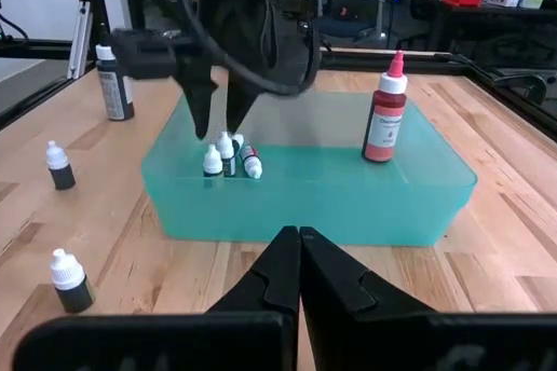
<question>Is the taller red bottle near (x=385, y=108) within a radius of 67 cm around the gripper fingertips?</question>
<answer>Yep</answer>
